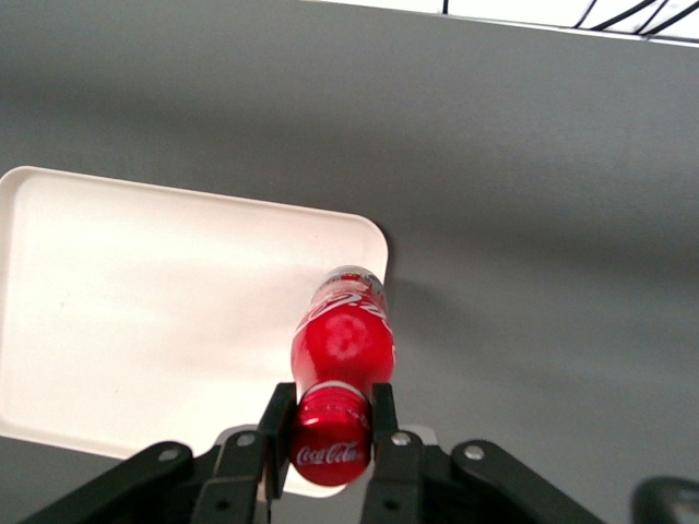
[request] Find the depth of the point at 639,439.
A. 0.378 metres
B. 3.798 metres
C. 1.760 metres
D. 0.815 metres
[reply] A. 0.378 metres
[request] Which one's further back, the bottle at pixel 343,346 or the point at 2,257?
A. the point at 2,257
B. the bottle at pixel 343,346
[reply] A. the point at 2,257
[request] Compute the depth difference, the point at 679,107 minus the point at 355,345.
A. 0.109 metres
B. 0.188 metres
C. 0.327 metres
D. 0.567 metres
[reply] B. 0.188 metres
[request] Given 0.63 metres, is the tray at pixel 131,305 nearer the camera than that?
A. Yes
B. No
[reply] A. Yes
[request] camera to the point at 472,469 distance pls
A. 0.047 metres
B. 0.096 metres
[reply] B. 0.096 metres
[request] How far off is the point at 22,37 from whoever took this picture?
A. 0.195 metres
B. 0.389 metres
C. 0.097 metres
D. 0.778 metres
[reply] B. 0.389 metres
